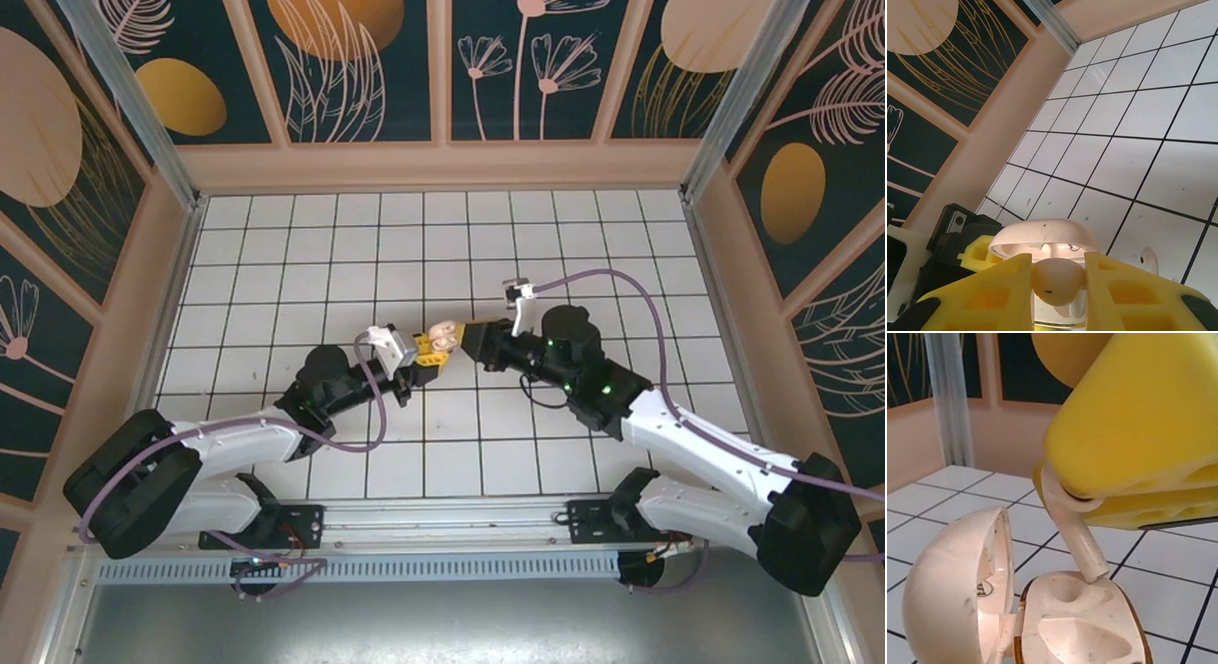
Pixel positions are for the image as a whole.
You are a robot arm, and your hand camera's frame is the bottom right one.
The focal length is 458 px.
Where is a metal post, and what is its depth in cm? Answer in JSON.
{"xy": [945, 361], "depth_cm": 78.5}
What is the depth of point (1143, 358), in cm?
7.8
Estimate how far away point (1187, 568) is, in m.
0.501
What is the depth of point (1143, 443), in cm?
8.0
